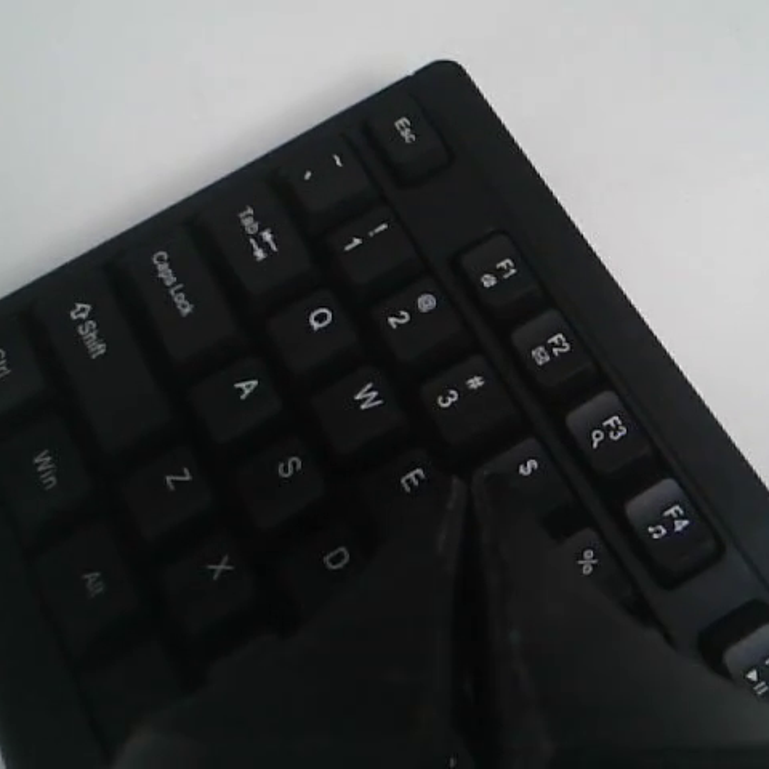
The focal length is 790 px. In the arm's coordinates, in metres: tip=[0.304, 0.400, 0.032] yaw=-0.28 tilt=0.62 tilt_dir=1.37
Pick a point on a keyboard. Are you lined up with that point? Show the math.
Keyboard: at (196, 420)
Spot straight below the gripper: (470, 572)
Offset right in the picture ≈ -0.054 m
Offset up in the picture ≈ 0.028 m
Picture right, in the arm's axes = (cos(yaw), sin(yaw)) = (cos(-0.28), sin(-0.28)) = (0.961, -0.276)
Picture up, in the arm's axes = (-sin(yaw), cos(yaw)) = (0.276, 0.961)
Move = offset right × picture right + offset up × picture up = -0.054 × (0.961, -0.276) + 0.028 × (0.276, 0.961) = (-0.044, 0.042) m
New position = tip + move = (0.304, 0.400) + (-0.044, 0.042) = (0.260, 0.442) m
Length of the move = √((-0.044)² + 0.042²) = 0.061 m
Lined up (within 0.02 m)? 0.061 ≥ 0.02, so no
